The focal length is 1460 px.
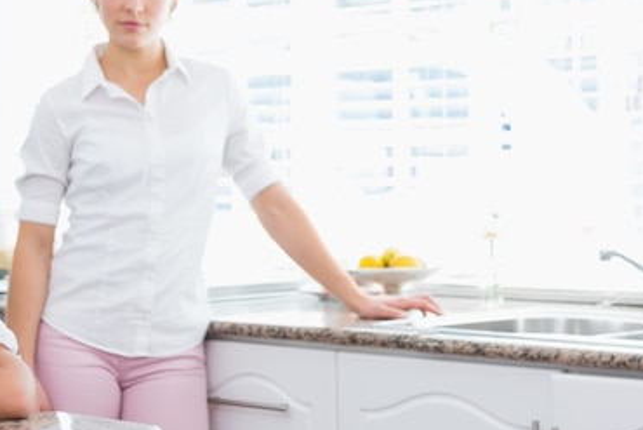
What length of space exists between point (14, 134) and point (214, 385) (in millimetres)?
1547

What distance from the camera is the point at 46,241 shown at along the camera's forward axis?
2797 mm

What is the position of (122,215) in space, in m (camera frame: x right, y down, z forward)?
(-0.38, 0.00, 2.76)

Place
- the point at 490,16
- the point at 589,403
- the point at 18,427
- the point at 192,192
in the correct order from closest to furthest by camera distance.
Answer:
1. the point at 18,427
2. the point at 589,403
3. the point at 192,192
4. the point at 490,16

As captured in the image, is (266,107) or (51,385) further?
(266,107)

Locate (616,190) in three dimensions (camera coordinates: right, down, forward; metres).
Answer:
(0.64, -0.05, 3.20)

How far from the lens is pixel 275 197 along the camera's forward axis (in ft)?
9.70

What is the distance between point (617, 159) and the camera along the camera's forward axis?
3.20 meters

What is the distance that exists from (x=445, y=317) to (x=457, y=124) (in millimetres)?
695

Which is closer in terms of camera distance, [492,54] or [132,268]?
[132,268]

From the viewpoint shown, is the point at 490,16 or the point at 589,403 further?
the point at 490,16

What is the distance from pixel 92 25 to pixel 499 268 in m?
1.44

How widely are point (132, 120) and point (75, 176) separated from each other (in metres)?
0.15

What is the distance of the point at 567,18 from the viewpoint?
326 cm

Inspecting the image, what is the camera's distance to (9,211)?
3822 millimetres

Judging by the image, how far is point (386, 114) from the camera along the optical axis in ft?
11.7

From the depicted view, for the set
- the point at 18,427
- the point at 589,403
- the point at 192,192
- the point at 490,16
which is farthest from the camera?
the point at 490,16

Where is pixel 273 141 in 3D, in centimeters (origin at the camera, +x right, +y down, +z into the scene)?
(-12, -19, 373)

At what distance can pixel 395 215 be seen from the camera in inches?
139

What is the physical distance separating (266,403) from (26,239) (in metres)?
0.56

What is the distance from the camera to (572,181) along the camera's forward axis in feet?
10.7

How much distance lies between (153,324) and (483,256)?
0.94m

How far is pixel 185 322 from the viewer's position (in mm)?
2800
